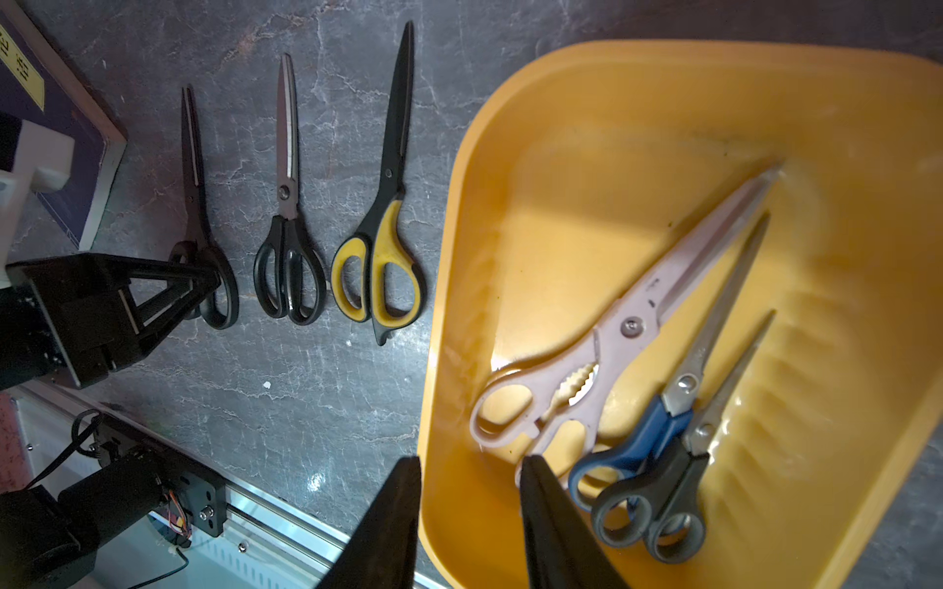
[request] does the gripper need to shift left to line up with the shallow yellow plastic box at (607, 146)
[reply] no
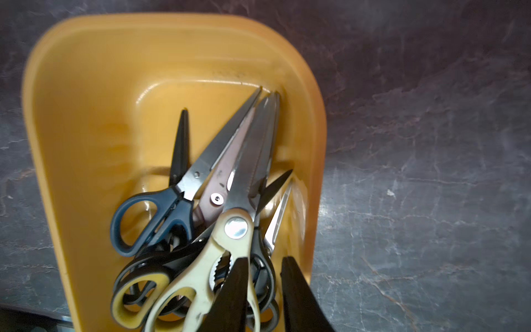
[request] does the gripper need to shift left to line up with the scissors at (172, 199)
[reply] yes
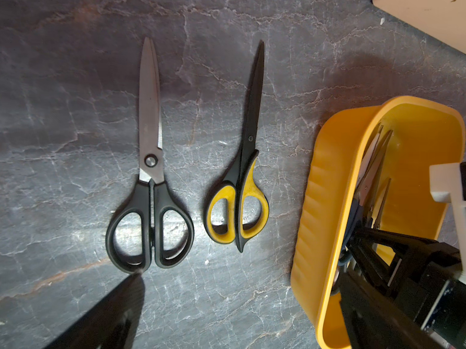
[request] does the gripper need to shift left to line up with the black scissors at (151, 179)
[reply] yes
